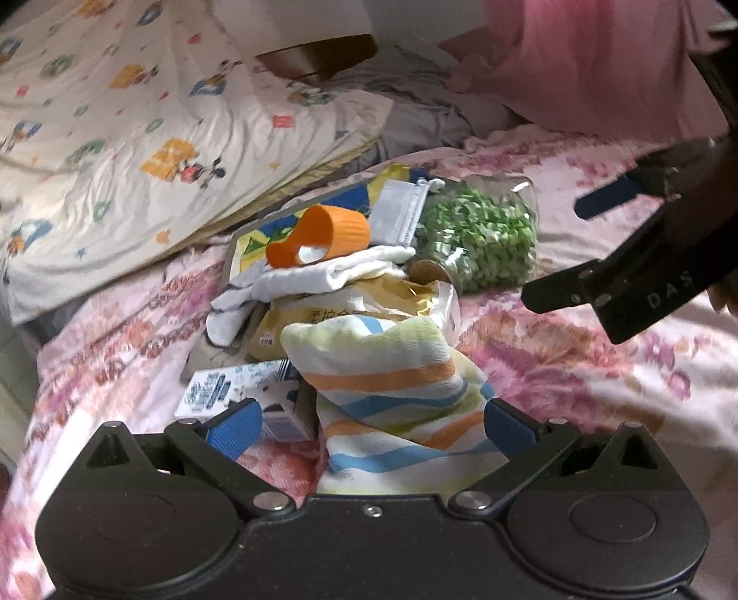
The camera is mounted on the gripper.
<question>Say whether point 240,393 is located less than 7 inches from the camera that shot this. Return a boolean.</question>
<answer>false</answer>
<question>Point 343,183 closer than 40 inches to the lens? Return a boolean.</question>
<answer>true</answer>
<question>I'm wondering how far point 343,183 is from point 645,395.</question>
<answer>26 inches</answer>
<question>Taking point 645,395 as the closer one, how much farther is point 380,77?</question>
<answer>31 inches</answer>
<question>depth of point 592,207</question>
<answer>8 inches</answer>
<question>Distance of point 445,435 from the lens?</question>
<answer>7 inches</answer>
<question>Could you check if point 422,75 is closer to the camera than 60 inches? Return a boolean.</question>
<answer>true</answer>
